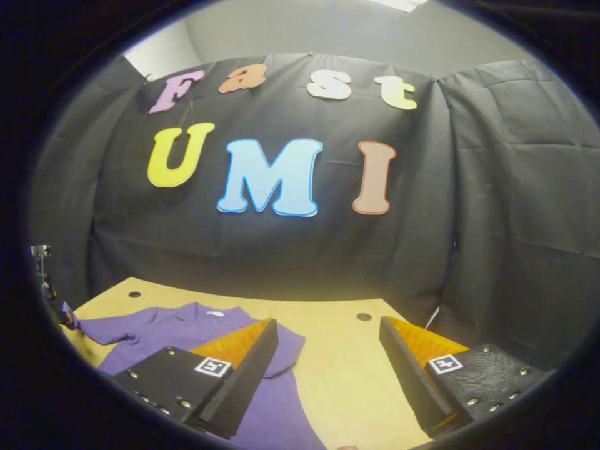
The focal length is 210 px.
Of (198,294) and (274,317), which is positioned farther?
(198,294)

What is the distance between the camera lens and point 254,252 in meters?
0.668

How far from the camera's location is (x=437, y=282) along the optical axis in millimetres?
658

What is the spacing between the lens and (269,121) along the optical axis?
0.649m

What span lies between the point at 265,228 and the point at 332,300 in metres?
0.389

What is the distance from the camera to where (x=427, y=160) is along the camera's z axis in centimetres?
66.7

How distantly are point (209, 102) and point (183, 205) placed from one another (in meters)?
0.504

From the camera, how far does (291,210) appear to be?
2.148 ft

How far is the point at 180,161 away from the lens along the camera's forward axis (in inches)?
25.35

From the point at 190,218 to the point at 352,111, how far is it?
30.03 inches

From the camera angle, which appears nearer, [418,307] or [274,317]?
[274,317]

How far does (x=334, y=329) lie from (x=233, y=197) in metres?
0.575

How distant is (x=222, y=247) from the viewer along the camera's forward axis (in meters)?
0.662

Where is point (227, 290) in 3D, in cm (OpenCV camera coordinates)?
(-27.9, 27.2, 67.4)

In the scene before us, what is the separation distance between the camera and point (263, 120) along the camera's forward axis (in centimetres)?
64.9

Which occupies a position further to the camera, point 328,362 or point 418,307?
point 418,307

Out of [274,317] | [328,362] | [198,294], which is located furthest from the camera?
[198,294]

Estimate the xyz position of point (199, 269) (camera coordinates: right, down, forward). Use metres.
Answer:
(-0.382, 0.180, 0.663)

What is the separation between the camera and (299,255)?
0.680 metres

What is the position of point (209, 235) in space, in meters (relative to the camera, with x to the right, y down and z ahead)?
(-0.323, 0.039, 0.659)

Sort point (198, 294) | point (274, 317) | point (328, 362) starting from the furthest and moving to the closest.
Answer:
point (198, 294)
point (274, 317)
point (328, 362)

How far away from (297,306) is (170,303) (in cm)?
45.3

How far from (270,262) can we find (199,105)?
0.816 meters
